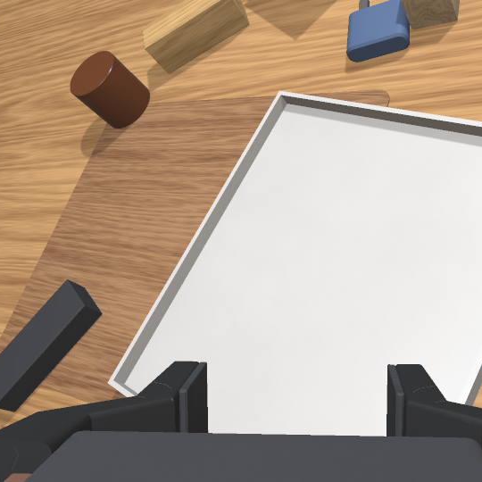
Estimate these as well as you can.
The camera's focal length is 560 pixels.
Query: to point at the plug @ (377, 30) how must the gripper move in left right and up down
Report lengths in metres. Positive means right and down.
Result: +0.038, -0.157
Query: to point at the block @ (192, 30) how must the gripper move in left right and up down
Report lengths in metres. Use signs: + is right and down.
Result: -0.101, -0.179
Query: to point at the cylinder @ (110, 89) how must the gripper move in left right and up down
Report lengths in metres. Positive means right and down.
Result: -0.161, -0.132
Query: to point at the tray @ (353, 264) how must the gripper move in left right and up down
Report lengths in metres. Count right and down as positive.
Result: +0.021, -0.017
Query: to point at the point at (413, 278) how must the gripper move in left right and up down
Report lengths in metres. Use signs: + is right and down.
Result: +0.051, -0.013
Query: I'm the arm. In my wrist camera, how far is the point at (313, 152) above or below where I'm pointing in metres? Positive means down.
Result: -0.080
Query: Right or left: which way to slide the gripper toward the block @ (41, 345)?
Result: left
